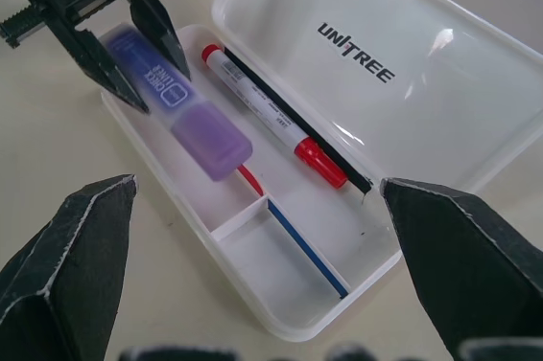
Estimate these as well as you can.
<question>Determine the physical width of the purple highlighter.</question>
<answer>1.0 inches</answer>
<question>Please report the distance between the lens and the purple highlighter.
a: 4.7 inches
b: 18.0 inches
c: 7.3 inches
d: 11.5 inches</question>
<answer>c</answer>
